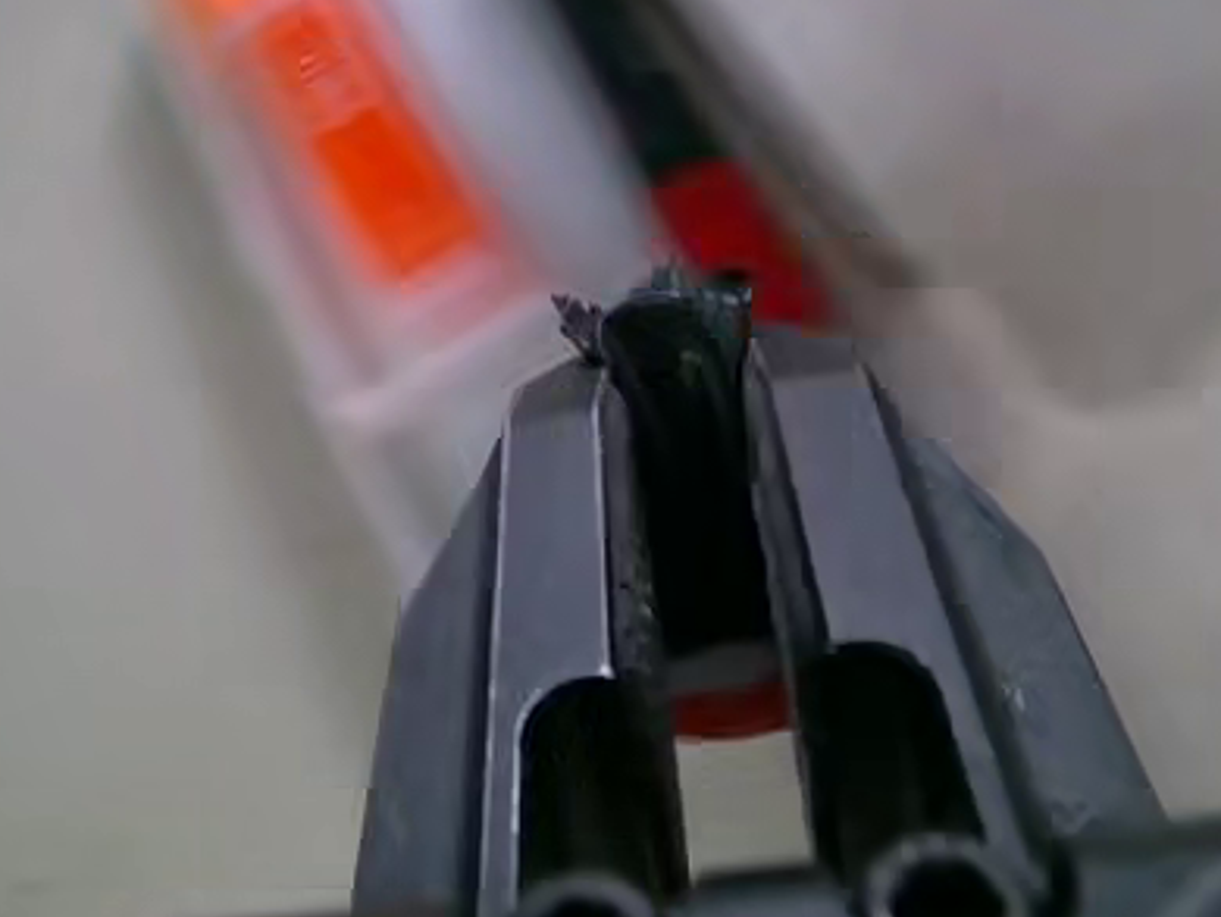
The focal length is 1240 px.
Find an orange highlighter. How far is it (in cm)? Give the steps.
Location: (283, 23)
Endpoints: (244, 137), (400, 49)
Apparent size = √((400 - 244)² + (137 - 49)²) = 179 px
Physical size ≈ 3.3 cm
Depth = focal length · physical size / apparent size = 1240 · 3.3 / 179 = 22.9 cm
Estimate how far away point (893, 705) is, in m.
0.07
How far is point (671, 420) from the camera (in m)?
0.09
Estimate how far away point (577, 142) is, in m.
0.22
